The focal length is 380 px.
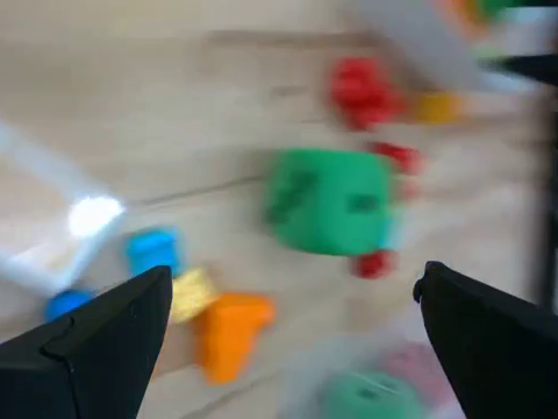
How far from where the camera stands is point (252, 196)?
32.2cm

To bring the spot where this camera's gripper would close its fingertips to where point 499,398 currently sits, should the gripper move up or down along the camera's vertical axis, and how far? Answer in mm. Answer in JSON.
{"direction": "down", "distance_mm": 18}

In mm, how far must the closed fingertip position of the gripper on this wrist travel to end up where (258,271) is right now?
230

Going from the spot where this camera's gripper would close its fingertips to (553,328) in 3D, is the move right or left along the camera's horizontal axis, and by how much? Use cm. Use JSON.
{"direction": "right", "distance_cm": 4.4}

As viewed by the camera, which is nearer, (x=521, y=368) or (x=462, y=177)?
(x=521, y=368)

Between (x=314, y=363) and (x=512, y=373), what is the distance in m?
0.342

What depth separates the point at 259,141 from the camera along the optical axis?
0.319 m

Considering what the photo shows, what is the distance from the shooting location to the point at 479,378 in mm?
82

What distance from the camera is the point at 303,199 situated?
275 millimetres

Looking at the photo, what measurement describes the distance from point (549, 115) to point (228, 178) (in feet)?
1.804

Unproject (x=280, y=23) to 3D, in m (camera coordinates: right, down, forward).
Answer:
(0.001, -0.155, 0.316)

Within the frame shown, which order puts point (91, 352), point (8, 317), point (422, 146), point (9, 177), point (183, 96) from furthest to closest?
1. point (422, 146)
2. point (183, 96)
3. point (8, 317)
4. point (9, 177)
5. point (91, 352)

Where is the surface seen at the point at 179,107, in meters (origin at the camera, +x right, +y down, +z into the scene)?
(-0.074, -0.075, 0.277)

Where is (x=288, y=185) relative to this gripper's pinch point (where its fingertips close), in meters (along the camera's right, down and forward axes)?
(0.003, -0.038, 0.180)

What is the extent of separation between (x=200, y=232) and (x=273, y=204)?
0.207 ft

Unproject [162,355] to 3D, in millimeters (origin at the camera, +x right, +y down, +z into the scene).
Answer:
(-93, 116, 294)

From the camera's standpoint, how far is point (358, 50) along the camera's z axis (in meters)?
0.368

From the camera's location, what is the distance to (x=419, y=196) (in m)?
0.450

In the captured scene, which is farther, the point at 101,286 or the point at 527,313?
the point at 101,286

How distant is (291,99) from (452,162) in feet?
0.840

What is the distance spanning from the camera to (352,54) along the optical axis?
0.364 m

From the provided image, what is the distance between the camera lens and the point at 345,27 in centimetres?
35.5

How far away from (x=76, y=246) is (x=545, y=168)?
2.205 feet

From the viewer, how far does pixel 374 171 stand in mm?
290

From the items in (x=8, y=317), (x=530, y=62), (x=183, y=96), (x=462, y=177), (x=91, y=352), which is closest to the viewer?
(x=91, y=352)

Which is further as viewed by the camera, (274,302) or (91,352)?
(274,302)

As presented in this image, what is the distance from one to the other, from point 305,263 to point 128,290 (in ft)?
0.948
